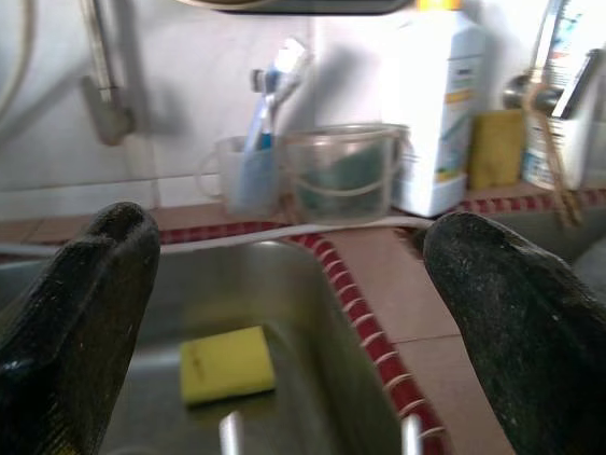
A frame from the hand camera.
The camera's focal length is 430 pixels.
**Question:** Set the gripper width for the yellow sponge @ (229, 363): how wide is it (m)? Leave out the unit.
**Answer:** 0.065

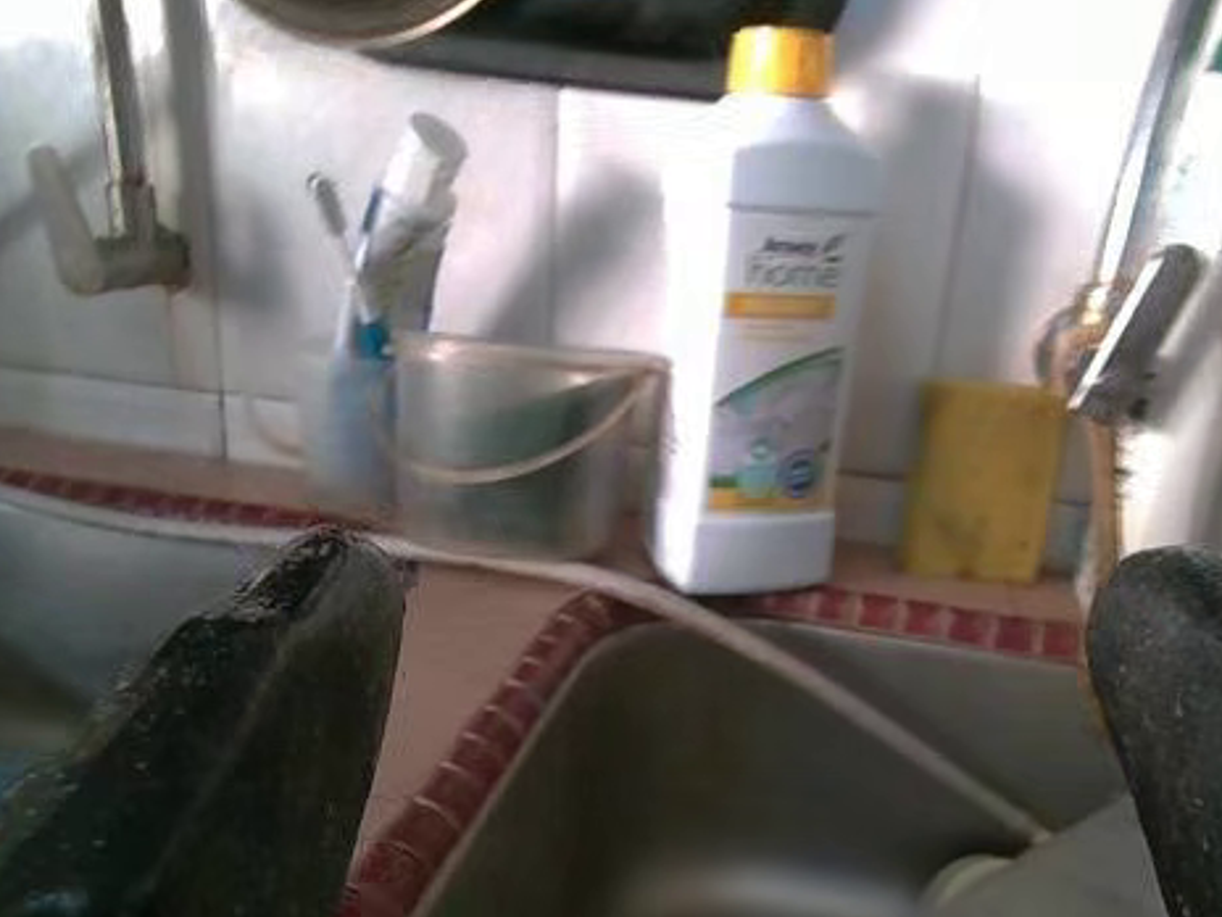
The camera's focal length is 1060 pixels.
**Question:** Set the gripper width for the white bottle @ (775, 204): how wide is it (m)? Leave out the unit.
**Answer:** 0.077

